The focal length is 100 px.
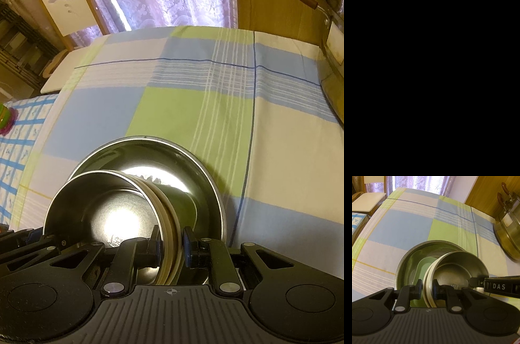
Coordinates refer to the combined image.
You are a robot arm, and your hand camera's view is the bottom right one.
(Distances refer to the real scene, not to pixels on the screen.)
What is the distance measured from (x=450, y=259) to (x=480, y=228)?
0.301 metres

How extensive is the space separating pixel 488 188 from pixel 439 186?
0.999 meters

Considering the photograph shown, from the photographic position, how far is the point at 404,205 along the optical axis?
1.048 feet

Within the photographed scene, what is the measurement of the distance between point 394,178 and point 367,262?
1.417 metres

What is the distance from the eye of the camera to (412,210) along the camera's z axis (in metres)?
0.318

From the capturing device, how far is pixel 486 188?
31.8 cm

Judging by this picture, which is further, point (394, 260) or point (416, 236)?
point (416, 236)

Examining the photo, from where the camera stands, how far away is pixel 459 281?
187mm

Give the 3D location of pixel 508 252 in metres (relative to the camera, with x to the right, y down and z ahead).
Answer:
(0.325, -0.028, 0.338)

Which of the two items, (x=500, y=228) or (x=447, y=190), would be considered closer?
(x=500, y=228)

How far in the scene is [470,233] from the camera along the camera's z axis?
0.346 metres

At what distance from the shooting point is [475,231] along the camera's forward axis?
0.357 m

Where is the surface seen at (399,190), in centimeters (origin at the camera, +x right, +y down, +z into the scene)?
(-17.2, -33.8, 35.6)

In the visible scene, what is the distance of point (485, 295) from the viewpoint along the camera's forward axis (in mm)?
77

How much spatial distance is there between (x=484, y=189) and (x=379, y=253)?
0.516m

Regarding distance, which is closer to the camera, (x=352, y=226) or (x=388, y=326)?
(x=388, y=326)

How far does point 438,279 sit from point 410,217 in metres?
0.241

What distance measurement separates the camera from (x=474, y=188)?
1.120 feet

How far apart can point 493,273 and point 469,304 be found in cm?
28.9

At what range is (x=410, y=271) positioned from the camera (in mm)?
212

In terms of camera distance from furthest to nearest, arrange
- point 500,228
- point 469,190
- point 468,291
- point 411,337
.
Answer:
1. point 469,190
2. point 500,228
3. point 468,291
4. point 411,337

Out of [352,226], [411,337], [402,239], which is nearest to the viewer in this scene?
[411,337]

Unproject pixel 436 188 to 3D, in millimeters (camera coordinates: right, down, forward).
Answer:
(26, -993, 1079)
